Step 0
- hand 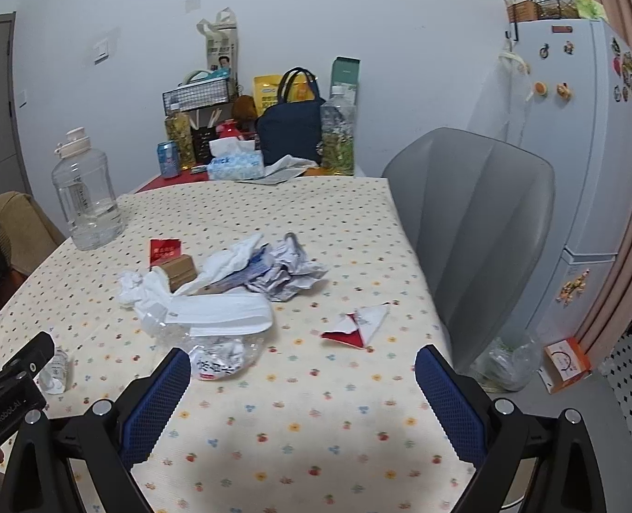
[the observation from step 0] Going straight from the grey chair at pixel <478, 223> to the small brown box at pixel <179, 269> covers 60.5 cm.
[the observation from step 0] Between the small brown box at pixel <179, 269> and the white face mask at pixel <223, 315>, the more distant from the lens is the small brown box.
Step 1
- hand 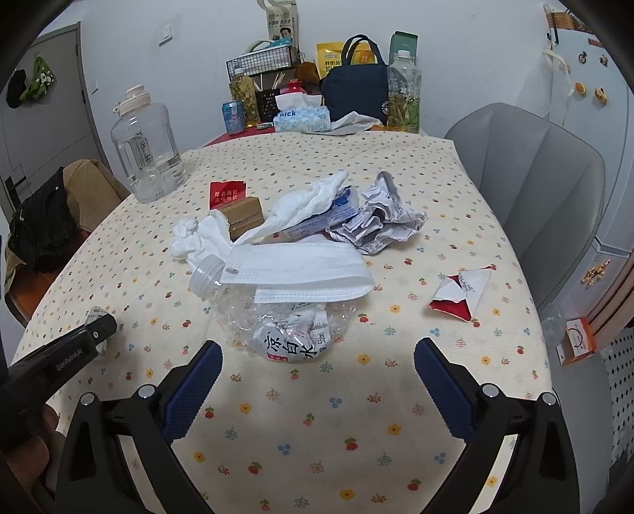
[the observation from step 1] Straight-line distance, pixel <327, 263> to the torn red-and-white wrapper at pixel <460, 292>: 10.3 cm.
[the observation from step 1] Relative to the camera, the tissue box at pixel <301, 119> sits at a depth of 50.2 cm.
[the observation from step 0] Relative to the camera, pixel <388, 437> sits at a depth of 17.6 cm.
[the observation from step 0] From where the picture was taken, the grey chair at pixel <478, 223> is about 57.7 cm away.
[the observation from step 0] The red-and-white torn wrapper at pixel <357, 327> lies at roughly 26.5 cm from the camera.
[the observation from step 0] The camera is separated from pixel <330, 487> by 14.4 cm.
